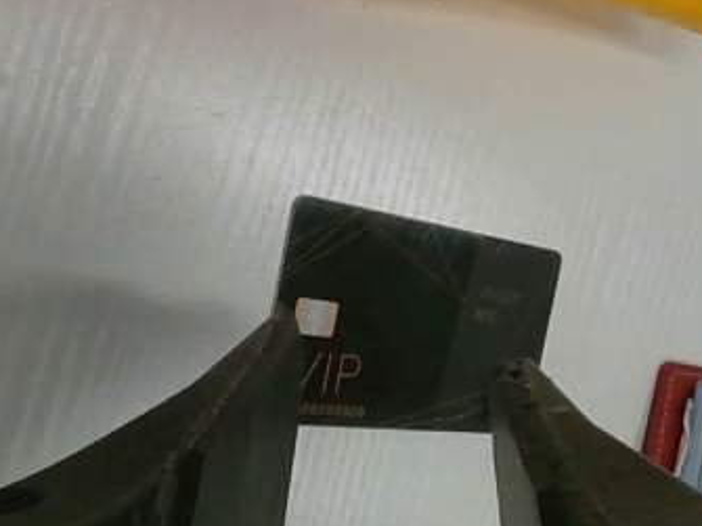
Along where the gripper points, the separation between its tips and the black VIP credit card at (409, 307) is 4.6 centimeters.
